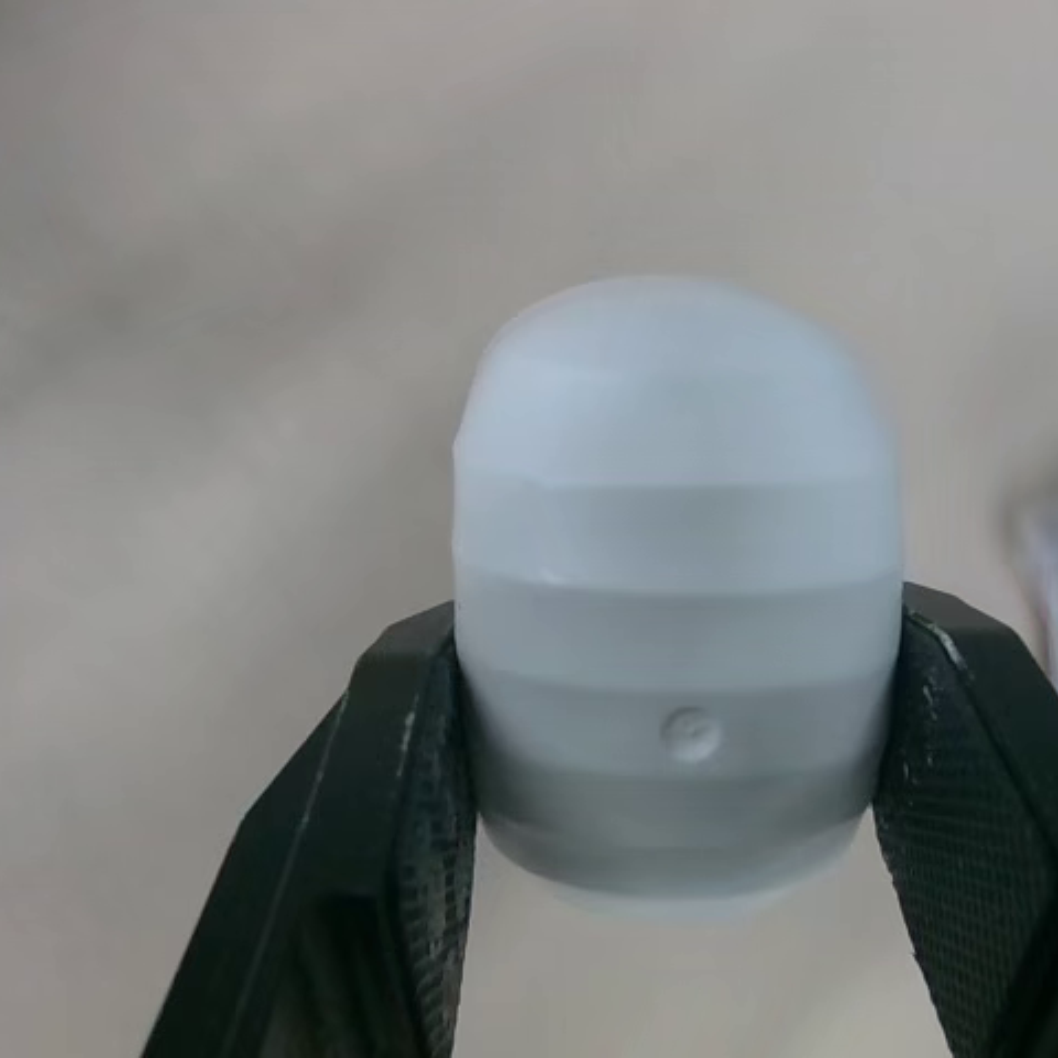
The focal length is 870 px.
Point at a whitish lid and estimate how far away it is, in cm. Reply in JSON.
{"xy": [671, 640], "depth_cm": 7.2}
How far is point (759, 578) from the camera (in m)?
0.07
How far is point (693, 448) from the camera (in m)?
0.07
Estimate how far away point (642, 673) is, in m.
0.07
